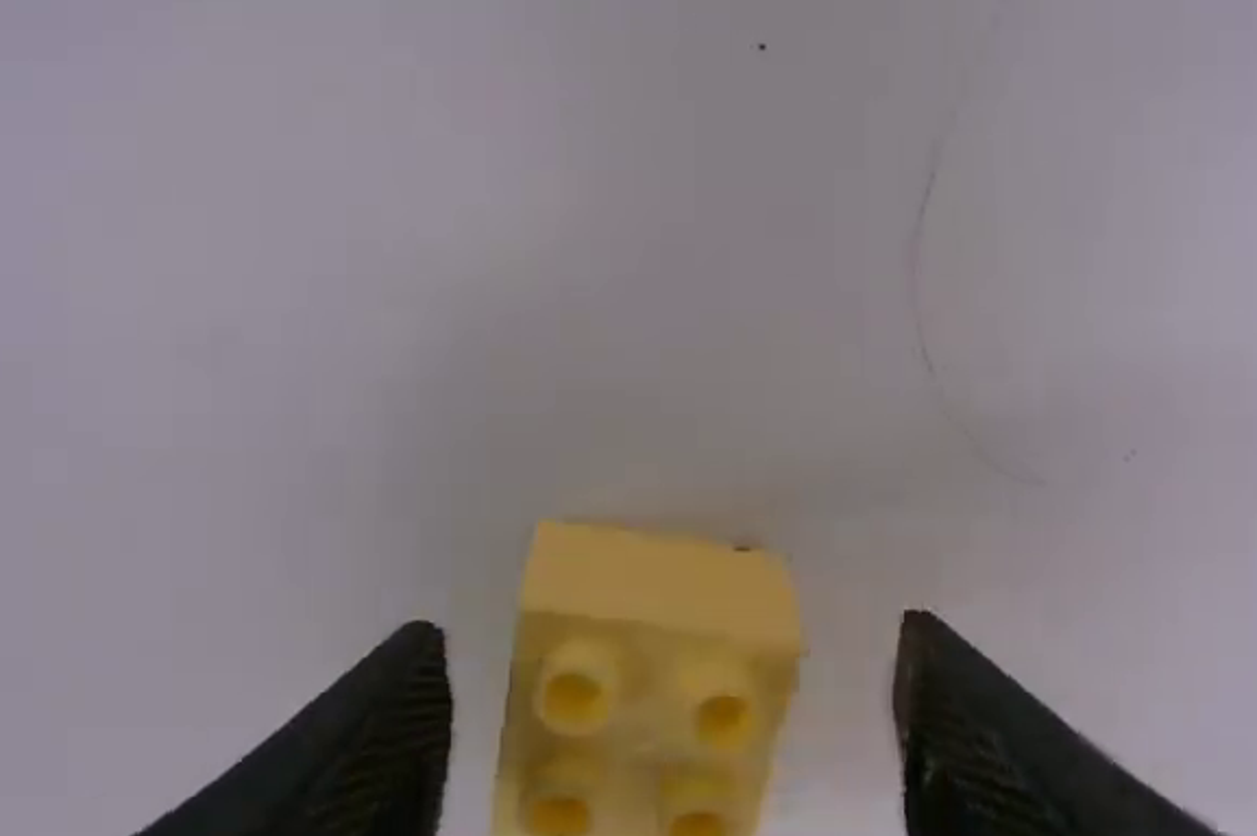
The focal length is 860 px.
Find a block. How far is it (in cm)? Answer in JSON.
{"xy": [656, 643], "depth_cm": 8.5}
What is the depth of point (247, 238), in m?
0.095
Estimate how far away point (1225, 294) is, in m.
0.097
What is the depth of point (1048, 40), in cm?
8.8
